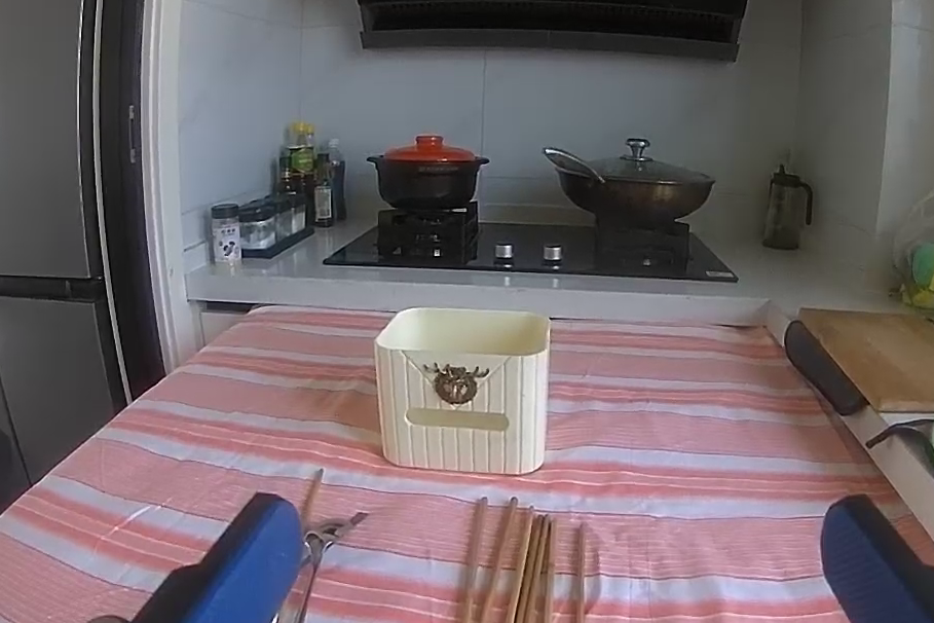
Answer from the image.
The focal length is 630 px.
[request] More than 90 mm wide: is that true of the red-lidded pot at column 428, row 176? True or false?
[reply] true
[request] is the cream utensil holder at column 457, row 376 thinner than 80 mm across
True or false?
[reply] false
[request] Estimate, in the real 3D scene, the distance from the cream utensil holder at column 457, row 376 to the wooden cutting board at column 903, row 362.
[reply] I'd say 543 mm.
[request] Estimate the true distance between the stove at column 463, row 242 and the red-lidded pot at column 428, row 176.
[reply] About 151 mm.
